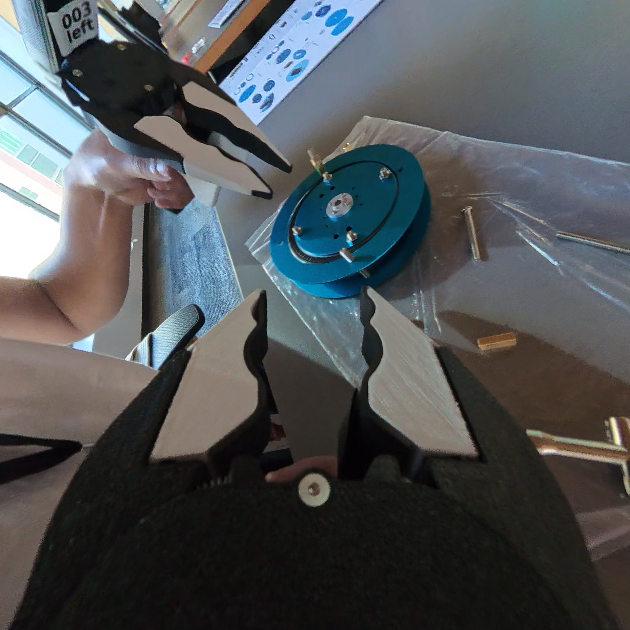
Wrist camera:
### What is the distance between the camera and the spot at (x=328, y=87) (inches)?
13.2 inches

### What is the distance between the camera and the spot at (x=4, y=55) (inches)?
111.9 inches

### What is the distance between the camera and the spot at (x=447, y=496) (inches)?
2.1 inches

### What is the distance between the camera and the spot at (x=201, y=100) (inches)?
8.5 inches

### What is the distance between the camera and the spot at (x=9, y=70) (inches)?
112.7 inches

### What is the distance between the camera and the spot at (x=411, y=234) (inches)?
6.7 inches

